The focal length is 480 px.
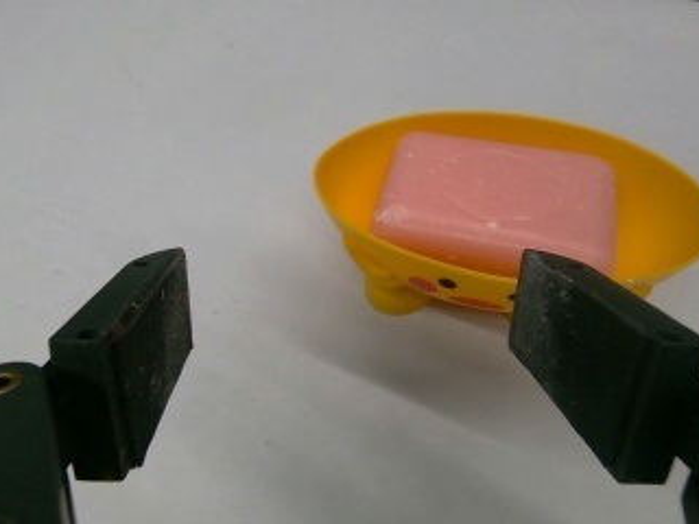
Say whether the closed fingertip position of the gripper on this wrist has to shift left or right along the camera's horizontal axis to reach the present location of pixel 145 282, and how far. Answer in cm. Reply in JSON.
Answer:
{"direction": "left", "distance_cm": 3.6}

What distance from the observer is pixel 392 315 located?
204 millimetres

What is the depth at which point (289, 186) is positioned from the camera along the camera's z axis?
0.250m

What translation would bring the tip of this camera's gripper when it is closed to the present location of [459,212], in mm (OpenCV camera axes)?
(36, -25, 47)

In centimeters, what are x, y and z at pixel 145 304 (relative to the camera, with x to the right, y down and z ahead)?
(-3.4, 0.7, 7.7)

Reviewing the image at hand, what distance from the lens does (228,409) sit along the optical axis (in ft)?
0.600

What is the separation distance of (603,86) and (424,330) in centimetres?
18.8

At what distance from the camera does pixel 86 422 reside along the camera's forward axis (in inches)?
2.64

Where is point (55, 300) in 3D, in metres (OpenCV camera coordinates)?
(-0.141, 0.018, 0.216)

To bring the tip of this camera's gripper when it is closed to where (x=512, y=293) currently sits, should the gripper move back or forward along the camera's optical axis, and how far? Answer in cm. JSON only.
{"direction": "forward", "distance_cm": 3.4}

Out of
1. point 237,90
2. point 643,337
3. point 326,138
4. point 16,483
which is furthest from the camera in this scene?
point 237,90

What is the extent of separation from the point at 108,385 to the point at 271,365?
129 mm

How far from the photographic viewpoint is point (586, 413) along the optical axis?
0.278 feet

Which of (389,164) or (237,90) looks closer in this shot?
(389,164)

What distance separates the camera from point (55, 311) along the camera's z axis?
8.39 inches

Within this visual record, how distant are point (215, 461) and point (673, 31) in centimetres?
35.1

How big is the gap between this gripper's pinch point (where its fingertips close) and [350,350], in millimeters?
87

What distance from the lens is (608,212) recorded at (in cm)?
16.0

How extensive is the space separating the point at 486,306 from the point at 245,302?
0.343 feet

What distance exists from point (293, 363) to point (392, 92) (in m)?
0.180

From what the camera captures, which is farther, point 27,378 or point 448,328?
point 448,328

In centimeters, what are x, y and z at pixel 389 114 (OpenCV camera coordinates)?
(2.3, -8.6, 27.8)

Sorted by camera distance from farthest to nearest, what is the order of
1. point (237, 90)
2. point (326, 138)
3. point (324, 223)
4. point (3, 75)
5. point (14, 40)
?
point (14, 40) > point (3, 75) > point (237, 90) > point (326, 138) > point (324, 223)

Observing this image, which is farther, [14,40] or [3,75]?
[14,40]

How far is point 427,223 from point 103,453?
4.62 inches

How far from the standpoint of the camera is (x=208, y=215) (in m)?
0.241

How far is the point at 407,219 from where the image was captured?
0.524 feet
